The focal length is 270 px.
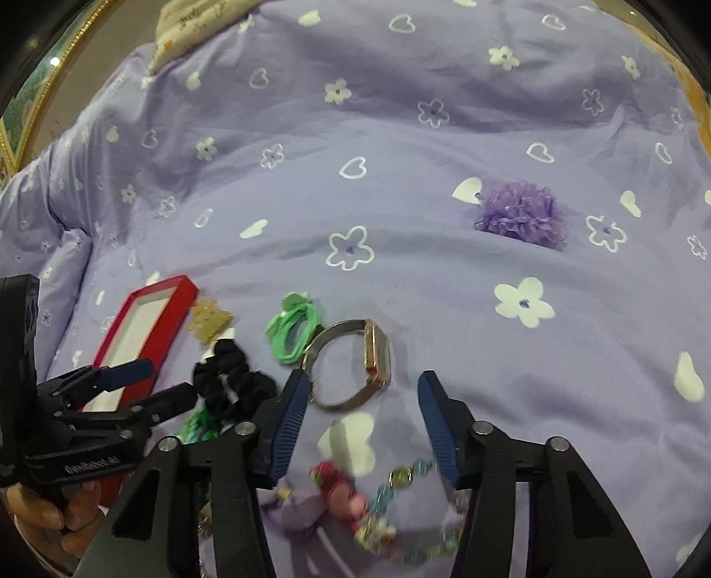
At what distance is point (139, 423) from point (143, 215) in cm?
51.8

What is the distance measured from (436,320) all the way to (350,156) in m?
0.26

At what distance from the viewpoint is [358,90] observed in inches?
11.76

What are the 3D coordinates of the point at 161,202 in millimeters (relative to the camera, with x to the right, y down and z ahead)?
(-394, -201, 405)

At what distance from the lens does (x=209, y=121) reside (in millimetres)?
342

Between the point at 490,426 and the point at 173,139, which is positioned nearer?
the point at 490,426

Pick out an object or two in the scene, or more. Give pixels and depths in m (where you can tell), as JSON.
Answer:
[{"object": "pink clip", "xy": [342, 489], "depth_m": 0.119}, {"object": "pastel bead bracelet", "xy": [409, 511]}, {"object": "watch", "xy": [355, 364], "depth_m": 0.171}, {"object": "patterned pillow", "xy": [195, 26]}, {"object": "purple pom-pom flower", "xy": [522, 213], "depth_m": 0.174}]

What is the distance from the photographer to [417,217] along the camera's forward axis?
0.24 m

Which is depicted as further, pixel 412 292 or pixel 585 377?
pixel 412 292

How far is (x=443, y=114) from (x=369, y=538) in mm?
422

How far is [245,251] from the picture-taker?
281 mm

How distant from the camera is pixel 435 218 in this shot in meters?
0.23

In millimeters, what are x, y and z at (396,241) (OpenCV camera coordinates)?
(29, -52, 217)

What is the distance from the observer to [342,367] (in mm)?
173

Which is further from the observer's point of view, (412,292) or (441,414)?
(412,292)

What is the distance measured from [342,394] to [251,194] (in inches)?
12.43

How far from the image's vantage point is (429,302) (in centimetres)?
18.1

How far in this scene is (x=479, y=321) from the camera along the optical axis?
0.528 ft
